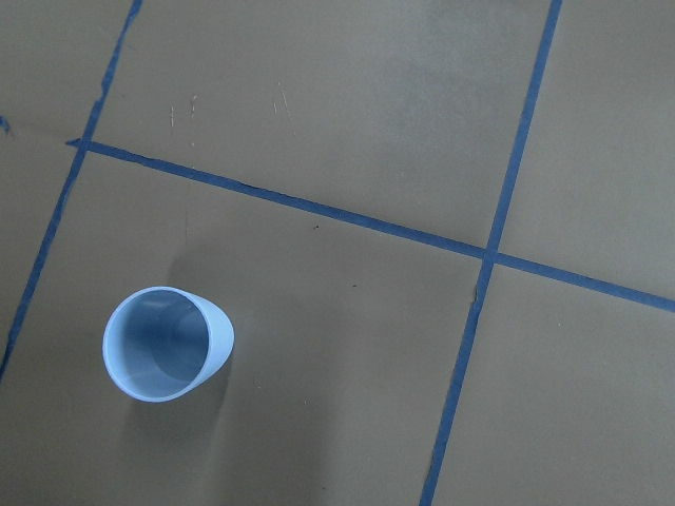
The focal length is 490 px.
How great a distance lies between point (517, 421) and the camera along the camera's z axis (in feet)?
1.371

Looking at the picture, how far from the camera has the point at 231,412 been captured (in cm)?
43.1

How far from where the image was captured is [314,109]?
465 millimetres

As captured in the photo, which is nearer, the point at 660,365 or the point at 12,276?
the point at 660,365

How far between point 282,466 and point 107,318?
0.207 meters

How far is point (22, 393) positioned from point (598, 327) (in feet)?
1.700

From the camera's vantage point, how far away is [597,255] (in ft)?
1.421

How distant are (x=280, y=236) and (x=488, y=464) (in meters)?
0.269

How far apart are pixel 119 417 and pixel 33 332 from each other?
0.114 meters

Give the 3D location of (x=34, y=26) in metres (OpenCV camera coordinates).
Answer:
(-0.308, -0.228, 0.491)

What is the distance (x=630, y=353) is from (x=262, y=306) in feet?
1.065

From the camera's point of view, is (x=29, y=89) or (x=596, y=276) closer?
(x=596, y=276)

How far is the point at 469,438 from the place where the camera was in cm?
41.8

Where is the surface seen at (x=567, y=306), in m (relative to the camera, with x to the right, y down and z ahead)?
(0.201, 0.048, 0.429)

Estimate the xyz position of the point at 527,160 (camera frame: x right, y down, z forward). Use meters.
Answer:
(0.174, -0.083, 0.448)

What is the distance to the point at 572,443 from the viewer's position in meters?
0.414

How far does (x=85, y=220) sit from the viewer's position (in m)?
0.461

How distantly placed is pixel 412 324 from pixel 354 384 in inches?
2.90

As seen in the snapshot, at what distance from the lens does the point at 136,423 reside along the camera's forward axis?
43.4cm

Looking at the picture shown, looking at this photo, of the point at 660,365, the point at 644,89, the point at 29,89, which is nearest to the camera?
the point at 660,365

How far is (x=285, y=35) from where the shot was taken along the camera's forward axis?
1.563ft

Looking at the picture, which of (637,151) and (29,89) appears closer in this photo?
(637,151)

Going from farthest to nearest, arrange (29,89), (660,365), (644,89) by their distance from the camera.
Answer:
(29,89) > (644,89) > (660,365)
